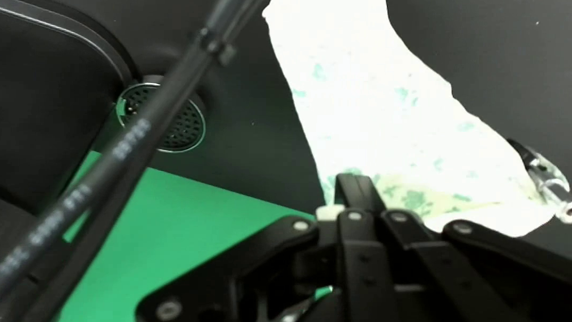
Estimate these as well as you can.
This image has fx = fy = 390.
Measured from the camera, the surface at (522,29) is 34 cm away.
The actual distance between the surface at (388,304) and the surface at (457,283) is close to 2 cm.
The camera is separated from the surface at (554,116) by 40 cm.
Of the surface at (35,18) and the surface at (246,206), the more distant from the viewpoint is the surface at (246,206).
Of the surface at (368,213) and the surface at (388,304), the one farther from the camera is the surface at (368,213).
